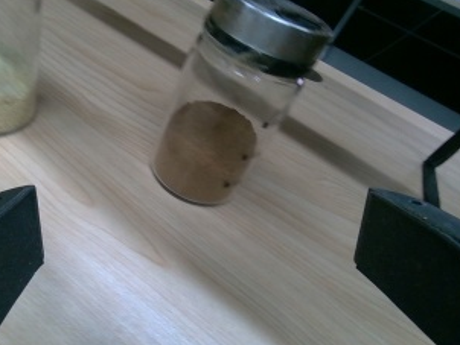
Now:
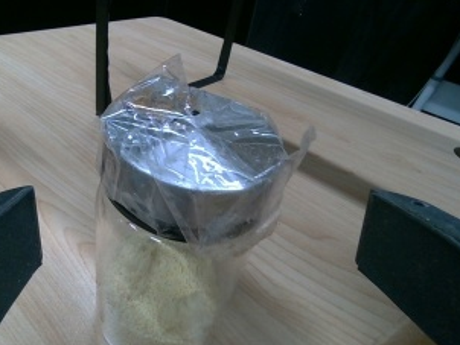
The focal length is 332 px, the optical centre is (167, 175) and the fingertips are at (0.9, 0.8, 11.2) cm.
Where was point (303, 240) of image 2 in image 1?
[133, 89]
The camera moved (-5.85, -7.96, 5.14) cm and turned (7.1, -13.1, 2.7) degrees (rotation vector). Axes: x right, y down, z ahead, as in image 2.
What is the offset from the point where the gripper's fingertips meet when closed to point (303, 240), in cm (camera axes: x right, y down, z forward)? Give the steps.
Match in image 1: (133, 89)
Lens distortion: small
Without the rotation = (133, 89) rotated by (-7.1, 13.1, -2.7) degrees = (206, 132)
Disparity in y = 132 - 240 = -108 px
Pixels from centre = 132 - 175 = -43 px
Depth = (focal length · move down - pixels from centre · move ahead) / disparity = (332 · (-7.96) - (-43) · 5.14) / (-108) = (-2642.72 - (-221.02)) / (-108) = -2421.7 / (-108) = 22.4 cm
Right of the camera = (x - centre x) · depth / focal length = (303 - 167) · 22.4 / 332 = 9.2 cm
Down from the camera = (y - centre y) · depth / focal length = (240 - 175) · 22.4 / 332 = 4.4 cm
Offset = (right, down, depth) - fingertips = (9.2, 4.4, 22.4) - (0.9, 0.8, 11.2) = (8.3, 3.6, 11.2) cm
Between the fingers? no
